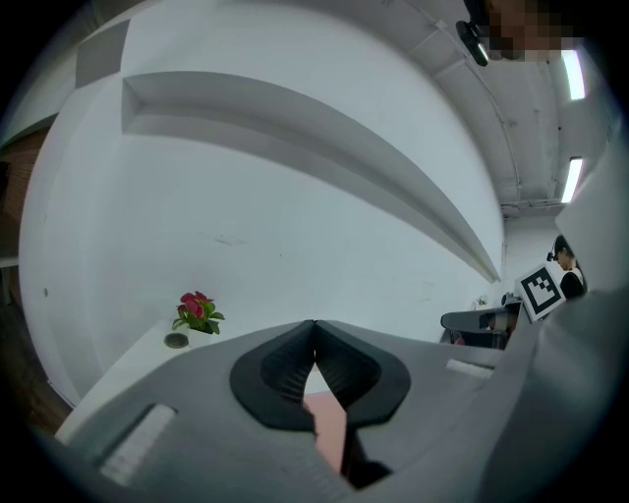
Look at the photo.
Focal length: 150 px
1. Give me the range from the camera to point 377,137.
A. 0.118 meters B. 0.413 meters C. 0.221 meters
B
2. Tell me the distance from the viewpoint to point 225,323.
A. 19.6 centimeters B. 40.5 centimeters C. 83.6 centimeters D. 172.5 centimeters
B
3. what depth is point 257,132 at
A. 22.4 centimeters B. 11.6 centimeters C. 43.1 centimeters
C
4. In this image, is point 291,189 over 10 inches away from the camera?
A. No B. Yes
B
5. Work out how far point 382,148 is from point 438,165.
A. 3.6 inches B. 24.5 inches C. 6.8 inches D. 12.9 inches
D
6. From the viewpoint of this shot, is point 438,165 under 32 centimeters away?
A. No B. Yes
A
